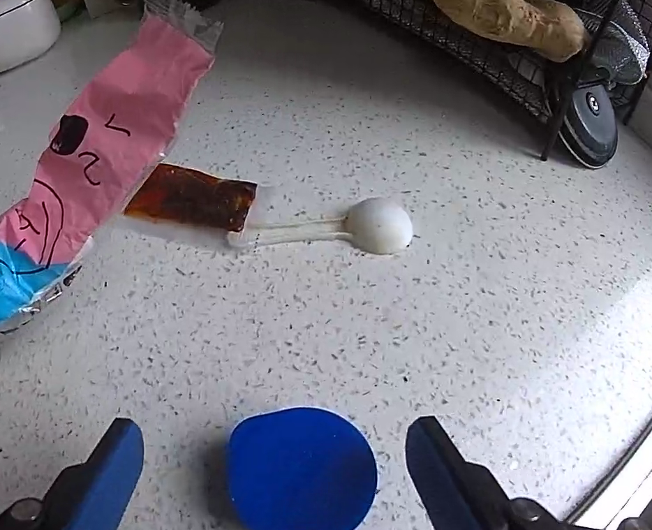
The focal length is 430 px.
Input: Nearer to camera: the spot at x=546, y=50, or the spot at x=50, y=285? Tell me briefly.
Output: The spot at x=50, y=285, by the look of it.
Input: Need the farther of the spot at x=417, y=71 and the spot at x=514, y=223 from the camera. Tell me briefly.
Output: Looks like the spot at x=417, y=71.
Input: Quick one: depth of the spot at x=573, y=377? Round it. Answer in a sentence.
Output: The depth is 15 centimeters.
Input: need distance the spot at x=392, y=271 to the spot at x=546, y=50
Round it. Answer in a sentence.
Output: It's about 16 centimeters.
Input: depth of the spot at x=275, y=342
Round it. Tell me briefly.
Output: Looks like 16 centimeters.
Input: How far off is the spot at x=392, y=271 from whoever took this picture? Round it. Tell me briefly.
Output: Estimated at 18 centimeters.
